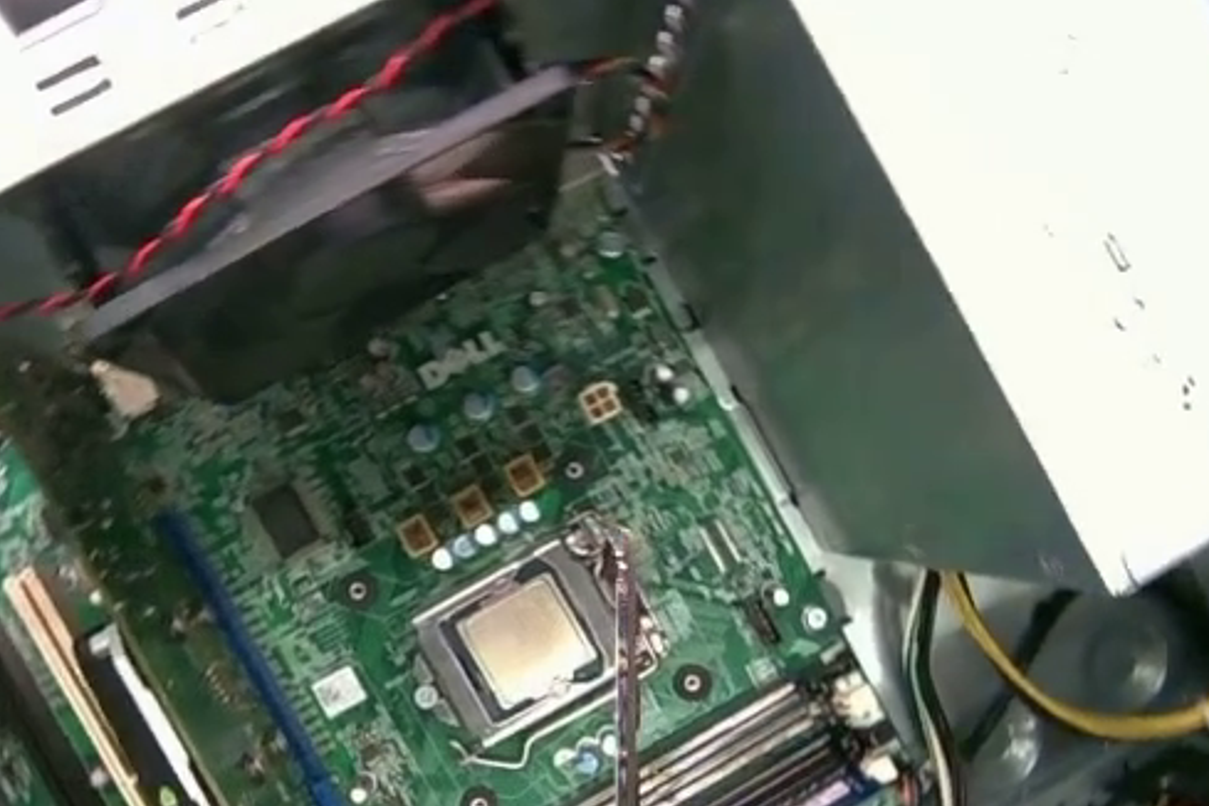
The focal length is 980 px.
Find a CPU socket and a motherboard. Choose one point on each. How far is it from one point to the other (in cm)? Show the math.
CPU socket: at (515, 649), depth ≈ 29.5 cm
Motherboard: at (273, 651), depth ≈ 29.6 cm
Offset across the image ≈ 7.3 cm
Depth offset = 29.6 - 29.5 = 0.1 cm
Straight-line distance = sqrt(offset across the image^2 + depth offset^2) = sqrt(7.3^2 + 0.1^2) = 7.3 cm
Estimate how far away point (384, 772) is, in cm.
29.8
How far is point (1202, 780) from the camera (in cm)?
28.5
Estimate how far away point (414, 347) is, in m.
0.300
